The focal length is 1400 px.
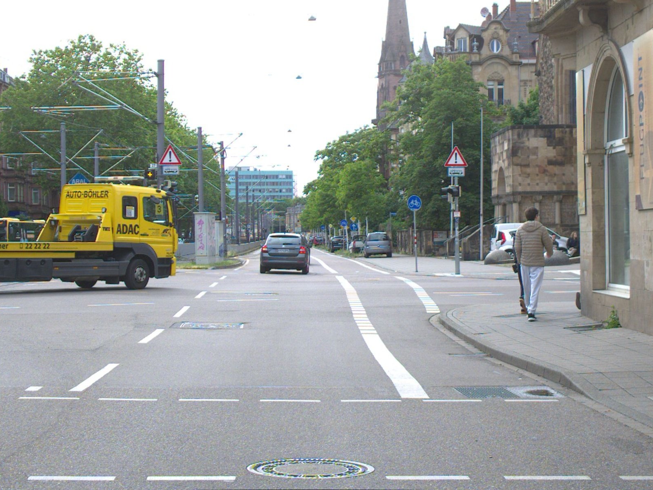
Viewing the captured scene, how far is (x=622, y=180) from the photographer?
21.0 m

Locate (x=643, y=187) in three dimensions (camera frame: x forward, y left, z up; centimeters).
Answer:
(1859, -420, 76)

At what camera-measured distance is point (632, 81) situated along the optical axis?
20689 millimetres

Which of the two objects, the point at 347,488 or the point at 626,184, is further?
the point at 626,184

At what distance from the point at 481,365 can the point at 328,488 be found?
28.1 feet

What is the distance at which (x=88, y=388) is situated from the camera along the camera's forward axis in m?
13.1

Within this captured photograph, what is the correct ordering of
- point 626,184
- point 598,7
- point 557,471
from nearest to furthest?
1. point 557,471
2. point 598,7
3. point 626,184

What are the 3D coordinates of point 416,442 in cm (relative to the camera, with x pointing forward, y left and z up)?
(987, -63, -138)

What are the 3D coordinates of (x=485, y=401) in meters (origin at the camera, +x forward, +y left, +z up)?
(12.52, -1.42, -1.38)

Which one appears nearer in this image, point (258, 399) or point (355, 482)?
point (355, 482)

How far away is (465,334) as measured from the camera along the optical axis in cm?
2163

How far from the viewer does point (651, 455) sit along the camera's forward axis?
930cm

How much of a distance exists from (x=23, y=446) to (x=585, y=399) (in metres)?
5.42

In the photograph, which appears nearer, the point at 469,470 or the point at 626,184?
the point at 469,470

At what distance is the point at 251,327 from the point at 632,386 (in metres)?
10.3

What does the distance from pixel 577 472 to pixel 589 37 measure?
14.2 m

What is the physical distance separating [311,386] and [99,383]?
82.1 inches

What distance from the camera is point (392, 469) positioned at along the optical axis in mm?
8697

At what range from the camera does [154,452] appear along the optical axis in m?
9.38

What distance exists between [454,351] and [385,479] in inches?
416

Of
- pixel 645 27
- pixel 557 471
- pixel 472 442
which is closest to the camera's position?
pixel 557 471

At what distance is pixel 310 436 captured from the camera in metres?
10.0

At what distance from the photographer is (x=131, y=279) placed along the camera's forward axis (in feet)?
113
